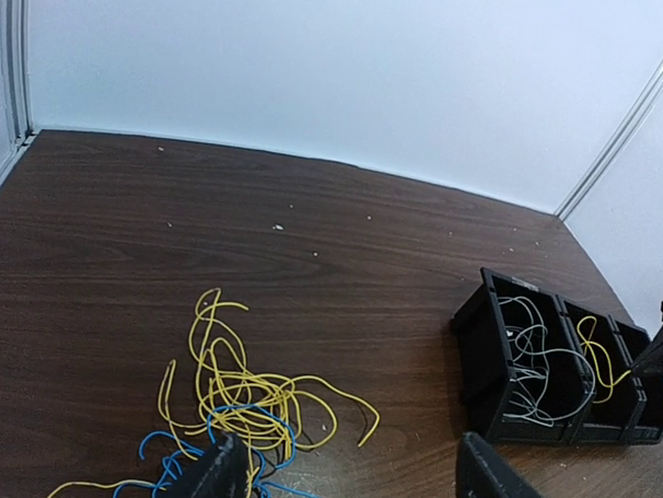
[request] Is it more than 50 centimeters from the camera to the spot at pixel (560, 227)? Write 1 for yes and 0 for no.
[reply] 1
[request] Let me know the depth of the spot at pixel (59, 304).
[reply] The spot at pixel (59, 304) sits about 26.5 centimeters away.
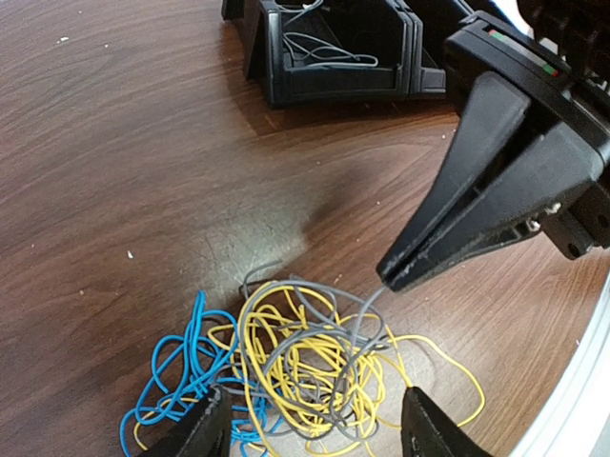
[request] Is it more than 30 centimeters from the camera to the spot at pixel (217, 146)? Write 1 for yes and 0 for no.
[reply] 0
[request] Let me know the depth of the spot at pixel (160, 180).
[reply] The spot at pixel (160, 180) sits about 19.0 centimeters away.
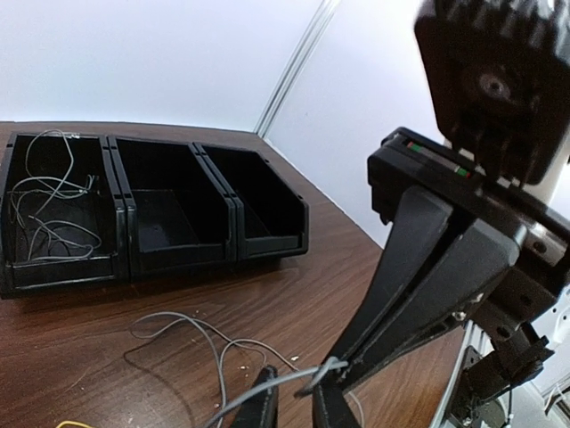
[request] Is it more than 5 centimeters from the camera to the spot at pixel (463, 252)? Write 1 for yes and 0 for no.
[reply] 1
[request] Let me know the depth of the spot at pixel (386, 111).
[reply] The spot at pixel (386, 111) sits about 61.3 centimeters away.
